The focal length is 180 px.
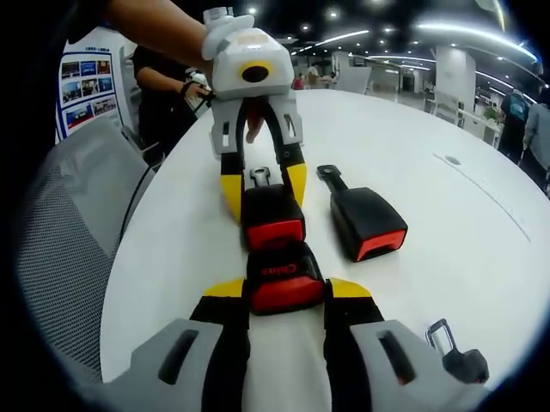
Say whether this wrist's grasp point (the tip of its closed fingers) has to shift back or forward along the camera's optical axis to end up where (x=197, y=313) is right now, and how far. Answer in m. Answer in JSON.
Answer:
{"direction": "back", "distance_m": 0.060}

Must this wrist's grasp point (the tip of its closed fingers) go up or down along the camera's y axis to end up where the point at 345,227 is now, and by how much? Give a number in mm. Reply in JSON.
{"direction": "up", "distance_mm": 41}

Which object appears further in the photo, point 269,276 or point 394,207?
point 394,207

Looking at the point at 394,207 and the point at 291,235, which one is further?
the point at 394,207

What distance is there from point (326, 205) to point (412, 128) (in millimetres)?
465

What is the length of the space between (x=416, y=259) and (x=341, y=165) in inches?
7.29

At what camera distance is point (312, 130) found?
411mm

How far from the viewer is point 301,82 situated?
341.6 cm

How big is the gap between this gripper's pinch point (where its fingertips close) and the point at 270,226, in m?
0.048

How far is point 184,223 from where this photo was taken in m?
0.204

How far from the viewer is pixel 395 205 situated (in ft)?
0.625

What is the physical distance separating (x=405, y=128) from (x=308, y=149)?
1.123ft

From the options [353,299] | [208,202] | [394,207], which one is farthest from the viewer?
[208,202]

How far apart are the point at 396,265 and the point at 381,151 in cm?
25.1

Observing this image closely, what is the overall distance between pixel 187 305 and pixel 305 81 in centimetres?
435.3

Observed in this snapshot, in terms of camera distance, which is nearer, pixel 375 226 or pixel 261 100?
pixel 375 226

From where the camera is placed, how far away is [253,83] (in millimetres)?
128

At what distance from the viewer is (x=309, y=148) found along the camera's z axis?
0.333 meters

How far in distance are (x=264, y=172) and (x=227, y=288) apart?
7.87 inches

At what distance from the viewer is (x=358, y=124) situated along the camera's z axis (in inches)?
16.71

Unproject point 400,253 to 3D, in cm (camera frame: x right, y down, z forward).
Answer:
(11.5, 4.7, 13.9)

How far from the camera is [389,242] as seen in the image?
0.130m

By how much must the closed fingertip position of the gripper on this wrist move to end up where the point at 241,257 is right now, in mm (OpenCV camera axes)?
(-40, -12, 34)

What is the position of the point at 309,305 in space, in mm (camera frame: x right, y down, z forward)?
(21, 69, 108)

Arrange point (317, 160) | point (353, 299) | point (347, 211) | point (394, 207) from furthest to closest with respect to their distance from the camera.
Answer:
1. point (317, 160)
2. point (394, 207)
3. point (347, 211)
4. point (353, 299)

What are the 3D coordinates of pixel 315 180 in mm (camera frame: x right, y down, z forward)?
(50, -32, 248)

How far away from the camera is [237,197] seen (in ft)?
0.572
